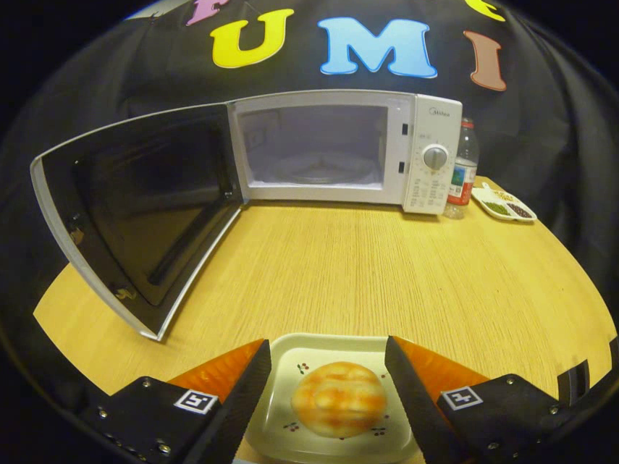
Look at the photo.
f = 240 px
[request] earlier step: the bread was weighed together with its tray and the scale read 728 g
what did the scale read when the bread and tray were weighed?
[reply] the scale read 728 g.
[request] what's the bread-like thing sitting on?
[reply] it's sitting on a pale tray with little printed designs.
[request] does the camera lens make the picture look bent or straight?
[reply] it looks bent, with a strong fisheye curve and dark corners.
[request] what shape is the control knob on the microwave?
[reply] round
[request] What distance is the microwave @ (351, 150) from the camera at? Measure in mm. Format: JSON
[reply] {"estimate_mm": 371}
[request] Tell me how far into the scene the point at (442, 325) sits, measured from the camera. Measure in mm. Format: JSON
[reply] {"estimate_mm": 206}
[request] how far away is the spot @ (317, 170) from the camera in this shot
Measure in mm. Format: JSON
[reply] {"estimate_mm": 415}
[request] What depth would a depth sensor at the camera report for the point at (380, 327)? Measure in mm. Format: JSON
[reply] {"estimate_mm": 218}
